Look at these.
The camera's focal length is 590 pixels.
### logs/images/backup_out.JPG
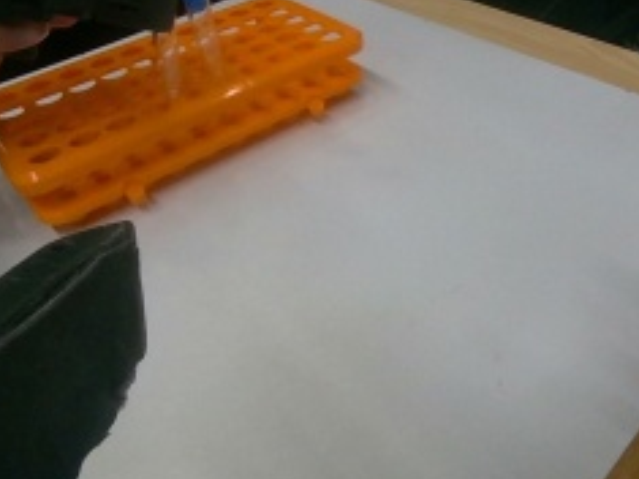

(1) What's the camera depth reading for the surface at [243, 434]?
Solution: approx. 25.3 centimetres
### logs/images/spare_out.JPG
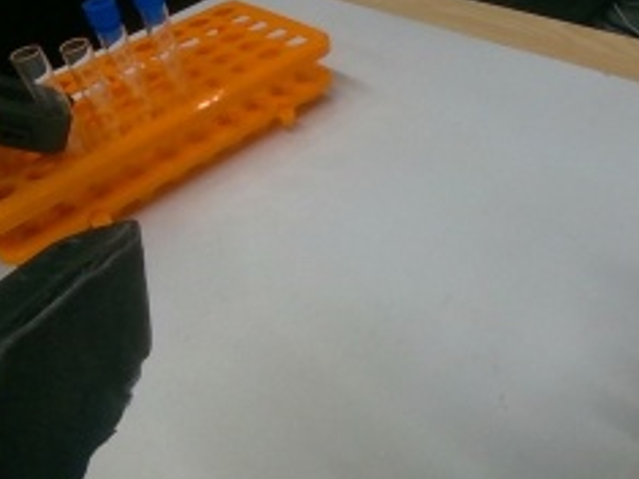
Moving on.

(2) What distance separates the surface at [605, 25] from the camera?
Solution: approx. 166.0 centimetres
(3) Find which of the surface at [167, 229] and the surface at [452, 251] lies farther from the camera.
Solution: the surface at [167, 229]
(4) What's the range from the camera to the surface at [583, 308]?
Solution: approx. 26.0 centimetres
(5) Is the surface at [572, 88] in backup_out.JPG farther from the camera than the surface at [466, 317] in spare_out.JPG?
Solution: yes
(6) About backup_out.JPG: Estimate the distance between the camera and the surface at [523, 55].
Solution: approx. 45.7 centimetres
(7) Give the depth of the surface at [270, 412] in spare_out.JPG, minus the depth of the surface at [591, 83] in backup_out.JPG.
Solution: -16.2 centimetres
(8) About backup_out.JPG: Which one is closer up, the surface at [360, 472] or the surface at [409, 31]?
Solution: the surface at [360, 472]
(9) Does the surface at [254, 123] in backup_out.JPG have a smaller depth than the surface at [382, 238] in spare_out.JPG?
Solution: no
